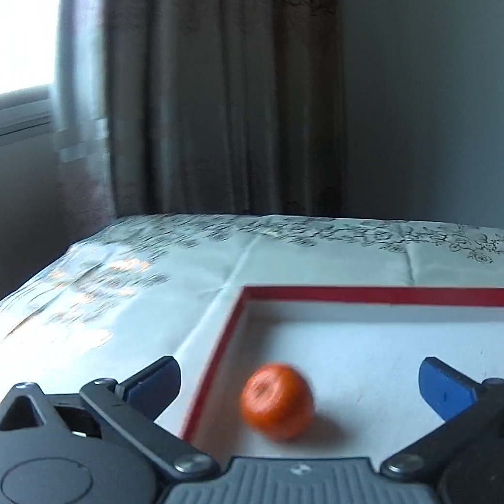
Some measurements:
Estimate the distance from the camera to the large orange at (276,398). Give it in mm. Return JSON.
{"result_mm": 200}
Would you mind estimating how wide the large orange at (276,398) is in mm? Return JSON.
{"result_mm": 46}
